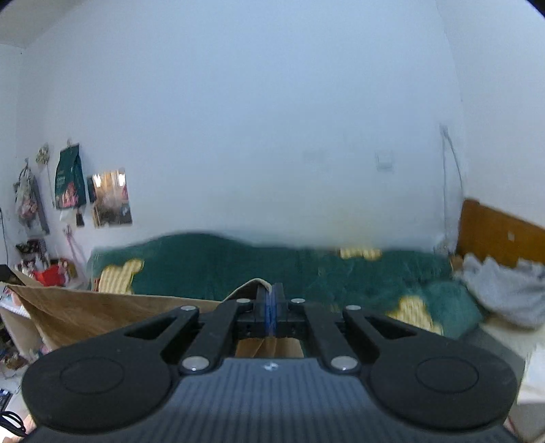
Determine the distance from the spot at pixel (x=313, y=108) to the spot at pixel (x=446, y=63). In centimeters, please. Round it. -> approx 78 cm
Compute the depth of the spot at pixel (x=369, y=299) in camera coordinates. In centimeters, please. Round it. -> Depth: 72 cm.
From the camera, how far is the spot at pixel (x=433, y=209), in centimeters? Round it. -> I'd estimate 109 cm.
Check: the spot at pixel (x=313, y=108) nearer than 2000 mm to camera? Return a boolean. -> true
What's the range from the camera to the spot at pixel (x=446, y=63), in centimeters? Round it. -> About 82 cm.
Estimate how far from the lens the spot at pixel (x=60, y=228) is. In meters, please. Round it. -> It's roughly 1.30 m from the lens.
